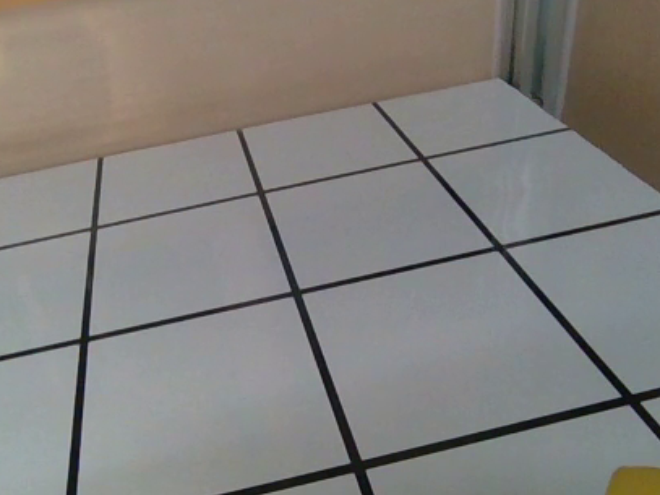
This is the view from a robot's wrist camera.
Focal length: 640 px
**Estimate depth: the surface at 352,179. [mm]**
383 millimeters

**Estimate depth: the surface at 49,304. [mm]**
306 millimeters

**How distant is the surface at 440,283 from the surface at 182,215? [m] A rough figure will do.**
0.16 meters

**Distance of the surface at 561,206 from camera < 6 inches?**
nope

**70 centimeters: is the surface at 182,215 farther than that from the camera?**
nope

